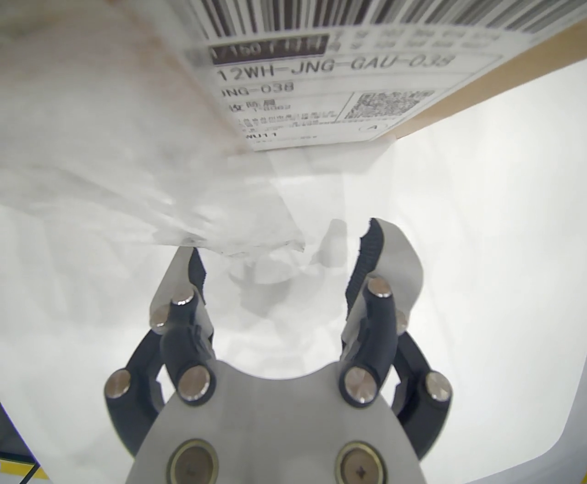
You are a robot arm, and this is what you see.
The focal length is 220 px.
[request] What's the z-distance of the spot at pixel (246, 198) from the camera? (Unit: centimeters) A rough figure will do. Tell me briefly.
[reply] The depth is 14 centimetres.
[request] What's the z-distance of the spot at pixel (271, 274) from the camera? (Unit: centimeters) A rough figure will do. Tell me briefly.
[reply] The depth is 15 centimetres.
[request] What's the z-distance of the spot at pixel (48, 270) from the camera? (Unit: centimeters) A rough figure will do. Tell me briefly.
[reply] The depth is 16 centimetres.
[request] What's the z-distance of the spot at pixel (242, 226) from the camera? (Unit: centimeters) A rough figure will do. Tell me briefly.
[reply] The depth is 15 centimetres.
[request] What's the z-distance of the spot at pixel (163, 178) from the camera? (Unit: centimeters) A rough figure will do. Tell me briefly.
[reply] The depth is 14 centimetres.
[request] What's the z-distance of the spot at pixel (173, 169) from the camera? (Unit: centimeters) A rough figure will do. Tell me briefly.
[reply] The depth is 14 centimetres.
